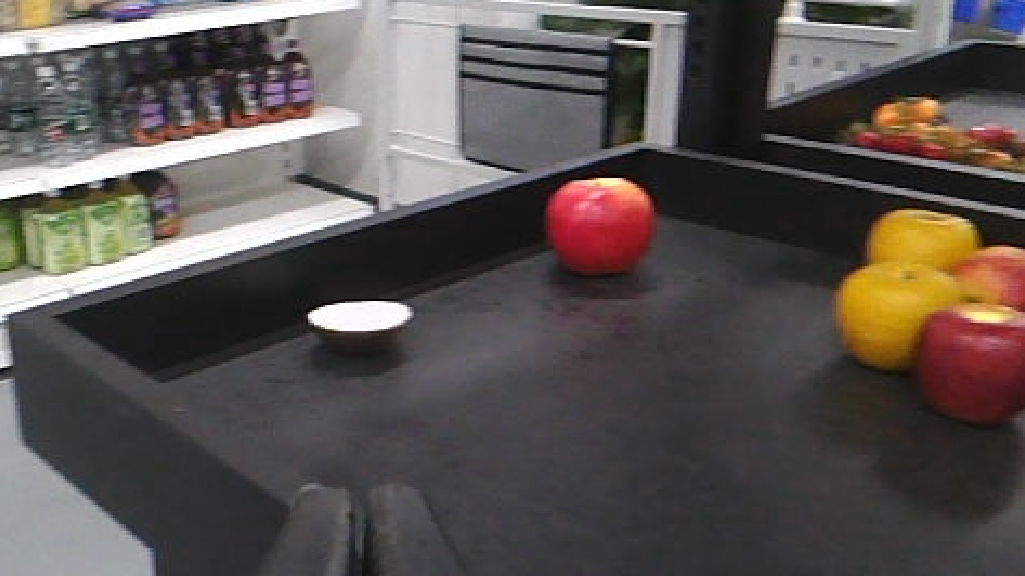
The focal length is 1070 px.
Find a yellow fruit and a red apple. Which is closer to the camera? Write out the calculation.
Yellow fruit: at (885, 302), depth: about 77.7 cm
Red apple: at (980, 354), depth: about 69.3 cm
Comparison: 69.3 < 77.7
Closer: red apple
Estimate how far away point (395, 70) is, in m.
2.689
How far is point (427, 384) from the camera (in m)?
0.796
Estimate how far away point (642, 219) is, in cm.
97.0
